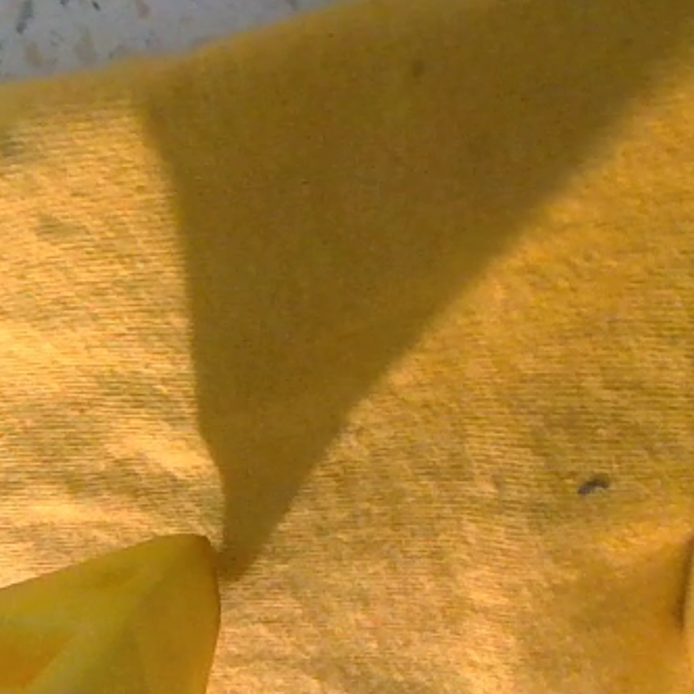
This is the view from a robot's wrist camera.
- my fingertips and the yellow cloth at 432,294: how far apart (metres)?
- 0.034 metres away.
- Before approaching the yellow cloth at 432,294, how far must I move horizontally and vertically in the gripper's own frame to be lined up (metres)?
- It's 0.002 metres to the left and 0.033 metres up in the gripper's frame.
